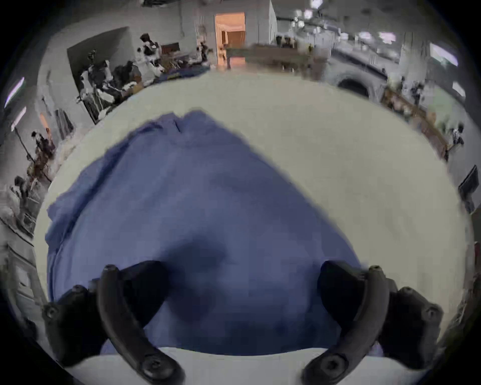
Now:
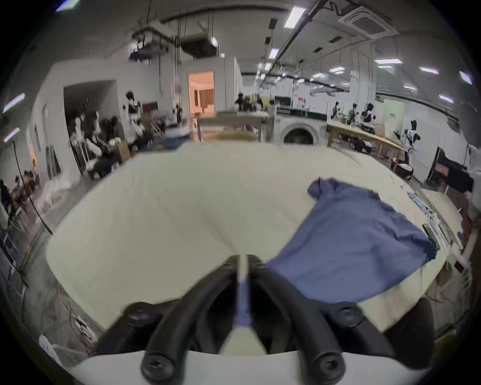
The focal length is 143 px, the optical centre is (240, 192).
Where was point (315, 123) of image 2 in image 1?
[374, 80]
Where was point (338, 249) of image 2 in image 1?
out of view
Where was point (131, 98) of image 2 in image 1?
[147, 40]
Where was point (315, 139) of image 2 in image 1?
[371, 96]
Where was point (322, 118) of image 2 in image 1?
[382, 76]
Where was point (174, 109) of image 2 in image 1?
[199, 47]
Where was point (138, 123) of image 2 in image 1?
[156, 64]
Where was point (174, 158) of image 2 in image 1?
[191, 83]
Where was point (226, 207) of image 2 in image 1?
[304, 176]
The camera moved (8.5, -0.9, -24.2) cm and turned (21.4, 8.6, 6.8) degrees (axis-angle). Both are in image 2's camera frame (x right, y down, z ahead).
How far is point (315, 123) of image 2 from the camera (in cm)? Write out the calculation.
In image 1: (374, 80)
Lens distortion: too large to triangulate
Estimated depth ≈ 124.6 cm
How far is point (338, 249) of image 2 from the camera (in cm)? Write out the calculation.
In image 1: out of view, so can't triangulate
Estimated depth ≈ 26.4 cm
